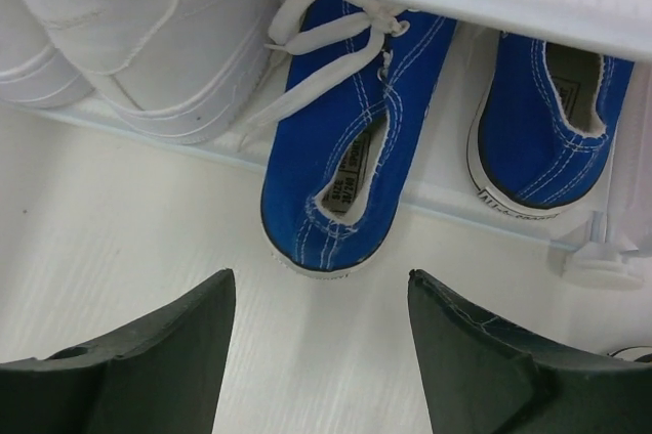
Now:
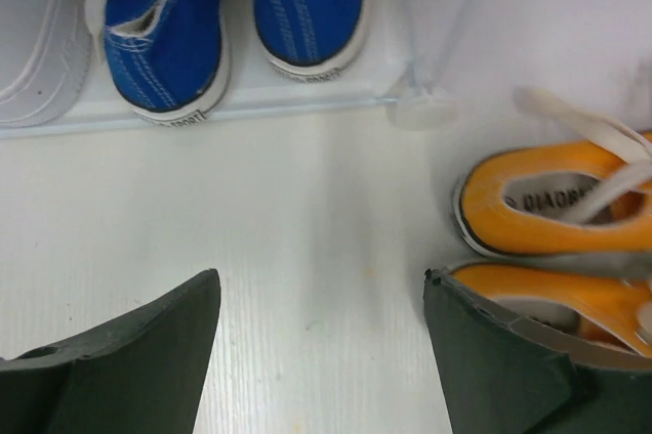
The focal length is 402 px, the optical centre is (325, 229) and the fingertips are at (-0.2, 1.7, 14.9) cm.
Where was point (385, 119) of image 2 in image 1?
[545, 260]
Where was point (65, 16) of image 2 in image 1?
[248, 57]
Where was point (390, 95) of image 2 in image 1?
[567, 242]
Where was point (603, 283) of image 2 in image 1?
out of view
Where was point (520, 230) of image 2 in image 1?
out of view
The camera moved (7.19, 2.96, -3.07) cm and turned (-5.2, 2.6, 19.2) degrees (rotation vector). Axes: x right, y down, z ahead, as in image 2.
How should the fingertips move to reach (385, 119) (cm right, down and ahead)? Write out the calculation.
In image 1: (545, 260)
Lens distortion: small
Without the rotation = (545, 260) rotated by (5.2, -2.6, -19.2) degrees = (515, 154)
Shift in x = 515 - 385 = 130 px
Pixels from centre = 515 - 325 = 190 px
Depth = (focal length * move right - pixels from centre * move ahead) / shift = (402 * 7.19 - 190 * (-3.07)) / 130 = (2890.38 - (-583.3)) / 130 = 3473.68 / 130 = 26.7 cm
Right of the camera = (x - centre x) * depth / focal length = (385 - 325) * 26.7 / 402 = 4.0 cm
Down from the camera = (y - centre y) * depth / focal length = (119 - 229) * 26.7 / 402 = -7.3 cm
Offset = (right, down, depth) - fingertips = (4.0, -7.3, 26.7) - (-0.2, 1.7, 14.9) = (4.2, -9.0, 11.8) cm
Would closing now pinch that exact spot? no
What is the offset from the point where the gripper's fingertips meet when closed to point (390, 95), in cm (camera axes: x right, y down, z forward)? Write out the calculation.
In image 1: (567, 242)
Lens distortion: small
Without the rotation = (567, 242) rotated by (5.2, -2.6, -19.2) degrees = (530, 130)
Shift in x = 530 - 390 = 140 px
Pixels from centre = 530 - 325 = 205 px
Depth = (focal length * move right - pixels from centre * move ahead) / shift = (402 * 7.19 - 205 * (-3.07)) / 140 = (2890.38 - (-629.35)) / 140 = 3519.73 / 140 = 25.1 cm
Right of the camera = (x - centre x) * depth / focal length = (390 - 325) * 25.1 / 402 = 4.1 cm
Down from the camera = (y - centre y) * depth / focal length = (95 - 229) * 25.1 / 402 = -8.4 cm
Offset = (right, down, depth) - fingertips = (4.1, -8.4, 25.1) - (-0.2, 1.7, 14.9) = (4.3, -10.1, 10.2) cm
Would closing now pinch that exact spot? no
